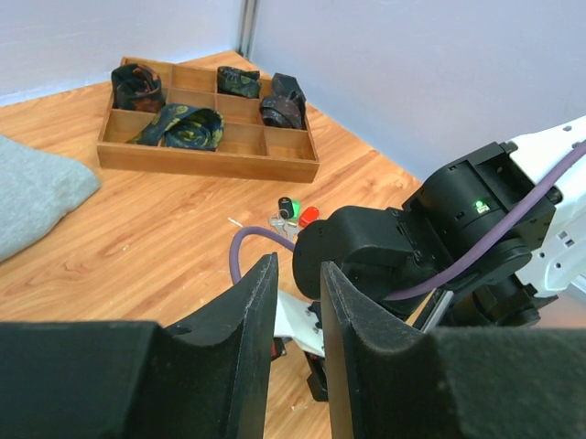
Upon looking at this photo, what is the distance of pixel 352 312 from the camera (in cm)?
8.8

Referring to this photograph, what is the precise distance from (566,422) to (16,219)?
21.30 inches

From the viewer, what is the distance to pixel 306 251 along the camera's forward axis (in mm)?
261

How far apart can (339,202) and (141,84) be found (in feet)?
1.305

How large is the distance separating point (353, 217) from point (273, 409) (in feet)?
0.893

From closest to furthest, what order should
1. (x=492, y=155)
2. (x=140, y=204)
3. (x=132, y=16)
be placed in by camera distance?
1. (x=492, y=155)
2. (x=140, y=204)
3. (x=132, y=16)

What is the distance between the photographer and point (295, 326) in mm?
291

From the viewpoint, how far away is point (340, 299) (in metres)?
0.098

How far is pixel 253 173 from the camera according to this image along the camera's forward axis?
23.88 inches

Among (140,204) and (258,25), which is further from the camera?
(258,25)

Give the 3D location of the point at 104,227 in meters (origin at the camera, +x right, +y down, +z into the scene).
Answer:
(-0.264, 0.006, 0.484)

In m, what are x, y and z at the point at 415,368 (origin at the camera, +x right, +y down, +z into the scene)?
(0.013, 0.016, 0.039)

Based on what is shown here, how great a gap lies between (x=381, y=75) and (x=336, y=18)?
15.3 centimetres

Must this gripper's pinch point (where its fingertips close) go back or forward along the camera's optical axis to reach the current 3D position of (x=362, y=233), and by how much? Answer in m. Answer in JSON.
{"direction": "forward", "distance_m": 0.076}

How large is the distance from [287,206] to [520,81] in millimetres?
451

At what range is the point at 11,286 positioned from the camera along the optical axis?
40.4 centimetres

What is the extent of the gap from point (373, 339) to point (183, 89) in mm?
678

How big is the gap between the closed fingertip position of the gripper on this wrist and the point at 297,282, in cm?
11.9

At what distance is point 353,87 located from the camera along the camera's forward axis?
79.9cm

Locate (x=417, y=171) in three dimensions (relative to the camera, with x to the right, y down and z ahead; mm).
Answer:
(267, -116, 806)

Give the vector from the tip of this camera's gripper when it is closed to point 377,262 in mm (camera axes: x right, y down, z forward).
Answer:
(53, 7, 87)

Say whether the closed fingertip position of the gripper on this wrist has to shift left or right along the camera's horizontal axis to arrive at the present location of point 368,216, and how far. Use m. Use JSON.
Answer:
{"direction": "right", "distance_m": 0.048}

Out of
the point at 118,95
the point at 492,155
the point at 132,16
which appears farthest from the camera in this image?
the point at 132,16

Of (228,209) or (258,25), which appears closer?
(228,209)

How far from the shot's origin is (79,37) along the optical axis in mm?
611

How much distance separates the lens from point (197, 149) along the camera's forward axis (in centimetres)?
55.7

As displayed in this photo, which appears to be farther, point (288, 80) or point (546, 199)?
point (288, 80)
